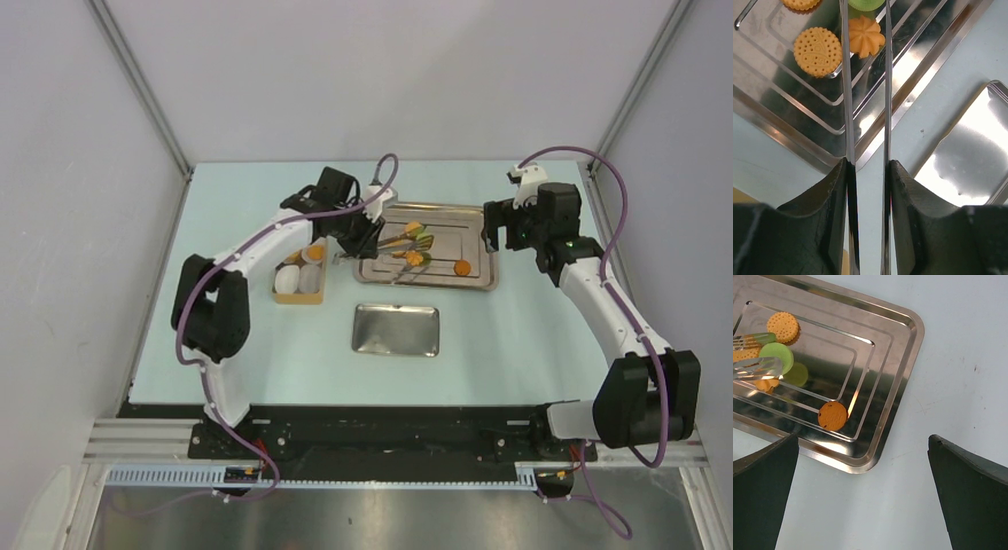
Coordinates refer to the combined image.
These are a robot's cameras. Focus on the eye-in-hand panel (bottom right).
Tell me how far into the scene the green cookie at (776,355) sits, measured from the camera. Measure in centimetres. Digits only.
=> 30.6
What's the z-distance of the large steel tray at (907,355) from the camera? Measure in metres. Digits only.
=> 0.341
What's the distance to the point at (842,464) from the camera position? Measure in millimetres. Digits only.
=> 312
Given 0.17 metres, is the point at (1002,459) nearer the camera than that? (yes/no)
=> No
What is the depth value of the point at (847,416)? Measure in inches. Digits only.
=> 13.0
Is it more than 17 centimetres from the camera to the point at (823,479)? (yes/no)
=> Yes
